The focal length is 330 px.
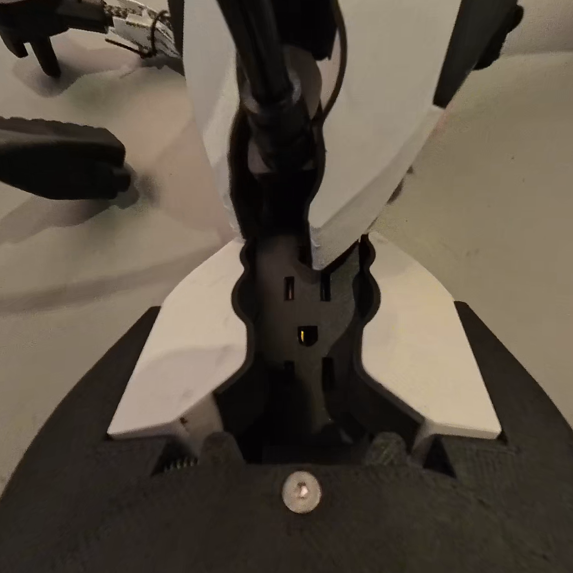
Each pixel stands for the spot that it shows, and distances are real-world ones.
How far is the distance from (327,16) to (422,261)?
0.326 feet

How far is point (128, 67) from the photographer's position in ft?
0.570

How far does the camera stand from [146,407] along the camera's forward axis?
0.071m

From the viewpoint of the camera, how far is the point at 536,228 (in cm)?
13.9

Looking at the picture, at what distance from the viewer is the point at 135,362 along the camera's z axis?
0.080 m

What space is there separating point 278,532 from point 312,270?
8.1 cm

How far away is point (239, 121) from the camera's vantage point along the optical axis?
9.0 cm

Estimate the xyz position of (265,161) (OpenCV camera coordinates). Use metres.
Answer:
(-0.005, -0.036, 0.092)

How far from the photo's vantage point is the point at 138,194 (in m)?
0.160

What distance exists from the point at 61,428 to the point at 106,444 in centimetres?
1.0

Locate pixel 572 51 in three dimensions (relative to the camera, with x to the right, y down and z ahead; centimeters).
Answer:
(15.2, -12.5, 15.1)

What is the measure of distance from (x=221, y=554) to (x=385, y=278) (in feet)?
0.247

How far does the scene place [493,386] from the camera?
0.068 meters

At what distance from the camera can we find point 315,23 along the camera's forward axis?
9.6cm

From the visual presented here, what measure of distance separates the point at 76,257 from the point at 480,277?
7.15 inches

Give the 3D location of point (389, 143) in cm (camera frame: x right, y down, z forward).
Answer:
(2.5, -3.4, 7.3)

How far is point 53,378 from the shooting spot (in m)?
0.148

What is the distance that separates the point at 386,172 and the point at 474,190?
0.096 m
